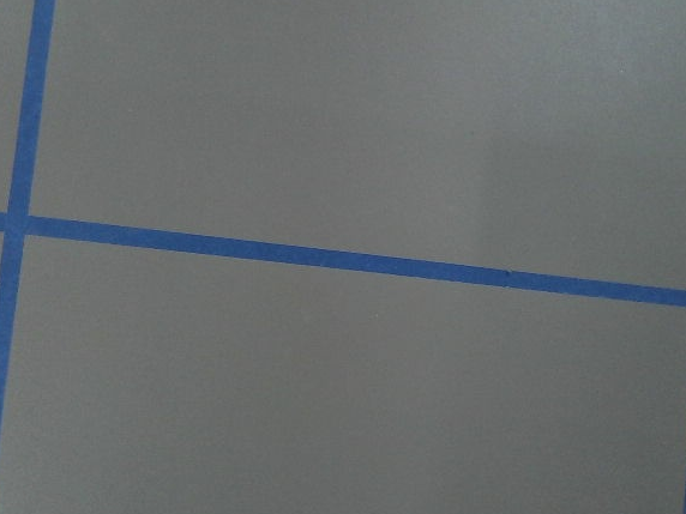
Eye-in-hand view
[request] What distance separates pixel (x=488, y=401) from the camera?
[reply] approx. 32.8 cm
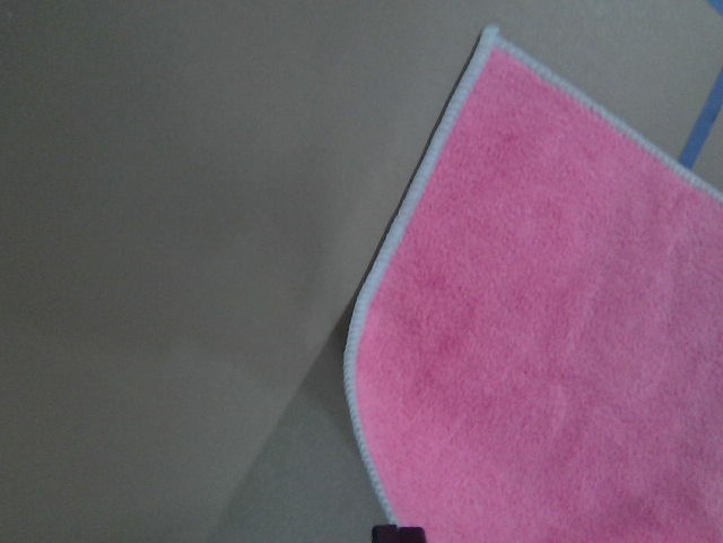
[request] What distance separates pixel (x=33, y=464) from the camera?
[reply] approx. 20.0 cm
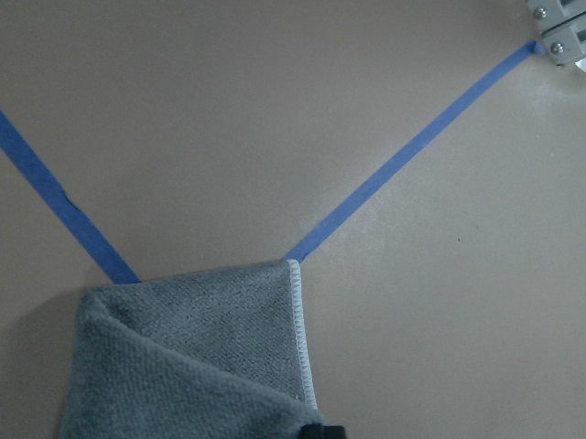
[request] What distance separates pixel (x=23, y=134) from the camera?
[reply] approx. 19.8 cm
